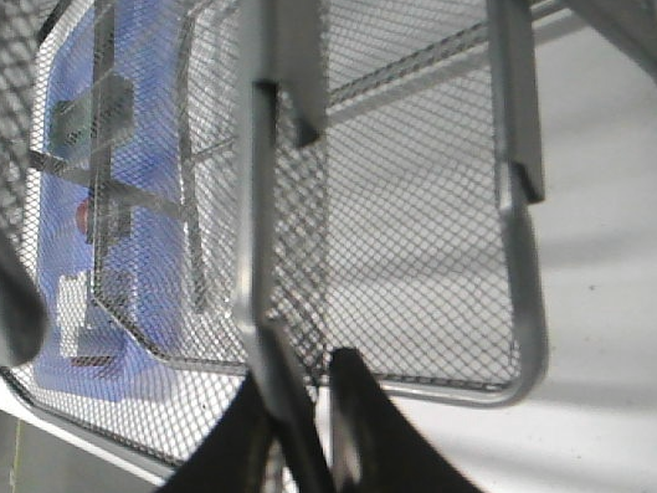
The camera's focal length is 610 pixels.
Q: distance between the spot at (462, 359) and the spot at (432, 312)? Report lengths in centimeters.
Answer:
2.2 cm
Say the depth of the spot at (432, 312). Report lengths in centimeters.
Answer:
23.5 cm
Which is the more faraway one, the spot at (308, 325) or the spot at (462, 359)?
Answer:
The spot at (462, 359)
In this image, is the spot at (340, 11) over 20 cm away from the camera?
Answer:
Yes
